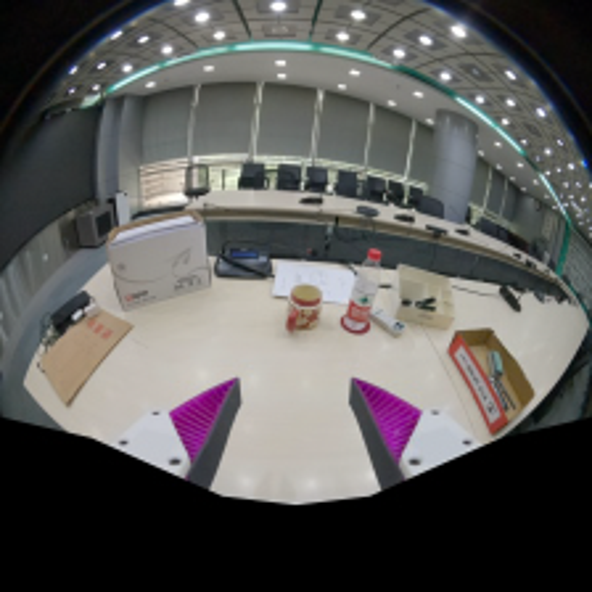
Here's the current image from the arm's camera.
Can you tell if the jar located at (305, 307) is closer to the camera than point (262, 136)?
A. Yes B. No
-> A
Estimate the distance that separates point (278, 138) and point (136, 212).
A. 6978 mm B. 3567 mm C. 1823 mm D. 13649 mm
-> B
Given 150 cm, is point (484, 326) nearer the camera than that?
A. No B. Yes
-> B
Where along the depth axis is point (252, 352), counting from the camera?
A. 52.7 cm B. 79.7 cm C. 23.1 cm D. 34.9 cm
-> A
